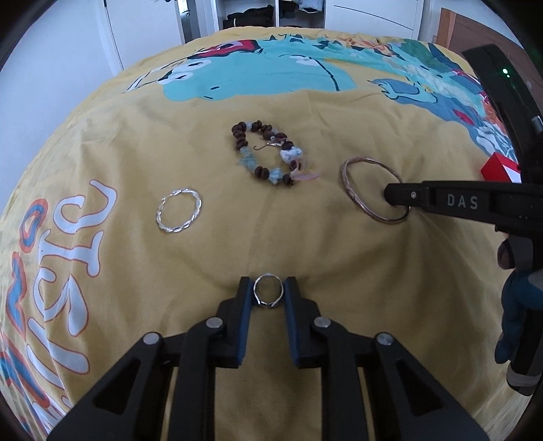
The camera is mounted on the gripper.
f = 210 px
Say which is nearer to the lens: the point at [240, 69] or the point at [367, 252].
The point at [240, 69] and the point at [367, 252] differ in depth, and the closer of them is the point at [367, 252].
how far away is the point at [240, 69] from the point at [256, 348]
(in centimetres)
The point at [256, 348] and the point at [240, 69] sit about 38.5 centimetres from each other.
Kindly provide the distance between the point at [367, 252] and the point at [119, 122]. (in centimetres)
The 3D distance between the point at [367, 252] and the point at [119, 122] comes to 33.5 centimetres.
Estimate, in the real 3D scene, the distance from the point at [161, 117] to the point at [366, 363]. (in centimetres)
Measured in 3D, the distance from the point at [161, 117] to the point at [366, 363] is 28.8 centimetres.
